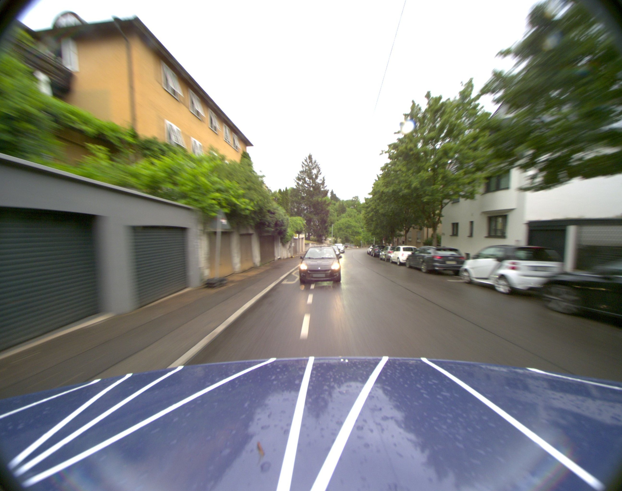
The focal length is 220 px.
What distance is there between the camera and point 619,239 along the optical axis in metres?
9.97

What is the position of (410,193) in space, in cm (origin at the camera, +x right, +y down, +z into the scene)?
(609, -341, 1357)

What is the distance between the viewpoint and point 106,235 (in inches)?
172

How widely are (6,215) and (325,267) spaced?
7.53 metres

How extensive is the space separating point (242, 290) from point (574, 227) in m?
15.1

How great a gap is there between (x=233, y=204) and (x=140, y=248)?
3.59m

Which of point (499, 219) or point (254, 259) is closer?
point (254, 259)

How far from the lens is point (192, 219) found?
726 cm

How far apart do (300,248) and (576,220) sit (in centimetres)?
2686

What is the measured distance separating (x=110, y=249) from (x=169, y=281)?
217 cm

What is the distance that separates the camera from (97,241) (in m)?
4.22

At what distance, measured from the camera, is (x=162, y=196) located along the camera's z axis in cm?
755

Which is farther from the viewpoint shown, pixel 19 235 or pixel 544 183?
pixel 544 183

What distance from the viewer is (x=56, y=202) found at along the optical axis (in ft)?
11.7

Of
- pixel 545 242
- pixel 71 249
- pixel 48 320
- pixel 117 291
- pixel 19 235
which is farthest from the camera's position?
pixel 545 242

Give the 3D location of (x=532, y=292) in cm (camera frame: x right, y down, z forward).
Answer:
(638, 128, 633)

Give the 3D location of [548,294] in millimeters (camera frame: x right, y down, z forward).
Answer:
(5488, 1083, 5071)

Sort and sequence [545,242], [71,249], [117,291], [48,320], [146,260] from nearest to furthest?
[48,320], [71,249], [117,291], [146,260], [545,242]

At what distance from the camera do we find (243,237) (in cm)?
1236

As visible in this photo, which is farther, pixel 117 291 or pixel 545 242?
pixel 545 242

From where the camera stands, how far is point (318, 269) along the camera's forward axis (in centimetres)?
803

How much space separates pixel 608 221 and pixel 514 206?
3.67m

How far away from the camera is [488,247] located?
15471mm
